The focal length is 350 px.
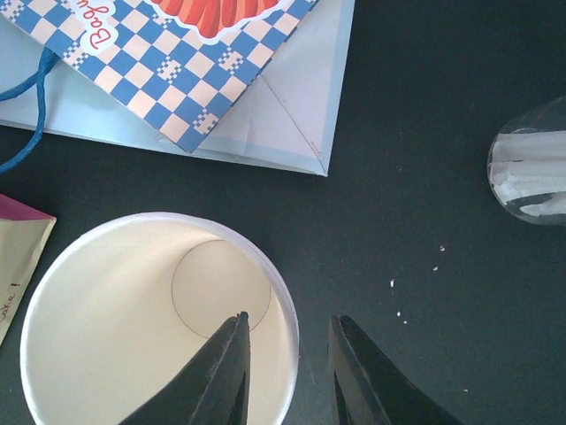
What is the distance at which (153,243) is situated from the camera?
0.471ft

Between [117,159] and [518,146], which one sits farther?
[117,159]

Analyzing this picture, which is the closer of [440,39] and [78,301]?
[78,301]

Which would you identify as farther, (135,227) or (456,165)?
(456,165)

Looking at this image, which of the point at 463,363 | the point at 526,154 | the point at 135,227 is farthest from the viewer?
the point at 463,363

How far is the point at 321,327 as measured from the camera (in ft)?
0.754

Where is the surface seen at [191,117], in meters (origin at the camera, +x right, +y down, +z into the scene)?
(-0.045, -0.049, 0.178)

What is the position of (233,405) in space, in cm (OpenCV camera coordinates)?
(-1.0, 4.3, 7.7)

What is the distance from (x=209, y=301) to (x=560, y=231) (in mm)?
236

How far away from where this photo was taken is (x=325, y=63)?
218mm

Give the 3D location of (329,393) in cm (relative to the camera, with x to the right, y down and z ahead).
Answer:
(3.3, 12.0, 22.9)

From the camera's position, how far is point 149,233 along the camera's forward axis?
12.6cm

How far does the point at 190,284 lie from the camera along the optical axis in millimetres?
212

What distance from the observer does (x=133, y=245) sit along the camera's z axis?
0.132m

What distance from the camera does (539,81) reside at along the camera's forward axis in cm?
23.2

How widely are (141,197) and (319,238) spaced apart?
0.405 ft

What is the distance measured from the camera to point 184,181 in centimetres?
23.3

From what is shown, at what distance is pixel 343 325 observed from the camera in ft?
0.266

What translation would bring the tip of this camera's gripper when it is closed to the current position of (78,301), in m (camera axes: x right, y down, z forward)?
(-0.076, -0.001, 0.029)

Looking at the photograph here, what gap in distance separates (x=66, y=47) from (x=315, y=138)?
0.147 metres

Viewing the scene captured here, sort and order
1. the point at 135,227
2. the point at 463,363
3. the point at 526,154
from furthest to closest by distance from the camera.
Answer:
the point at 463,363 > the point at 526,154 > the point at 135,227

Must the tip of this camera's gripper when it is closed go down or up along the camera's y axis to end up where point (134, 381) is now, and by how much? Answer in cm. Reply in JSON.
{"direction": "down", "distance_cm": 3.5}

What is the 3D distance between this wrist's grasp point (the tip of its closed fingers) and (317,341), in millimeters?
145

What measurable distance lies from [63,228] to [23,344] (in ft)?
0.477

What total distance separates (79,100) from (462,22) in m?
0.260

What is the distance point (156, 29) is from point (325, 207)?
0.144m

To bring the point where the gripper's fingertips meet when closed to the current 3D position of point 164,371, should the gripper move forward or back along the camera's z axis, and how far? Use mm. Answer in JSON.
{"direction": "forward", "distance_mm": 59}
